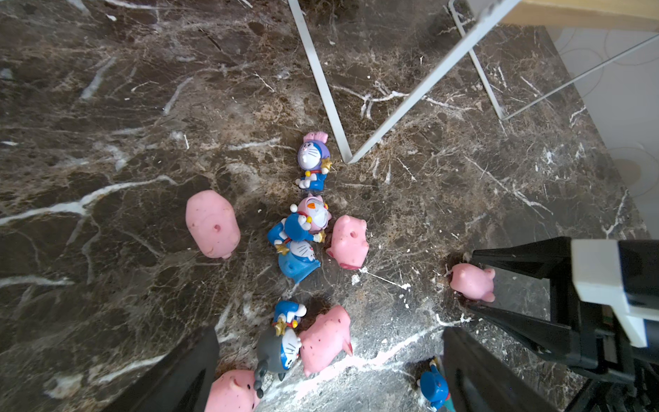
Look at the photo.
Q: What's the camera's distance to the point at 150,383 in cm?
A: 6.6 centimeters
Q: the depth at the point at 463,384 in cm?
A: 8.1 centimeters
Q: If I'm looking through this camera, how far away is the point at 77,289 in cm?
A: 15.2 centimeters
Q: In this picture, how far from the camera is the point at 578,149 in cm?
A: 42.5 centimeters
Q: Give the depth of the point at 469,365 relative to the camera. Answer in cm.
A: 7.7 centimeters
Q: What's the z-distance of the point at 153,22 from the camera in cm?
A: 21.0 centimeters
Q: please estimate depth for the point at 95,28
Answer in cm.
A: 19.2 centimeters
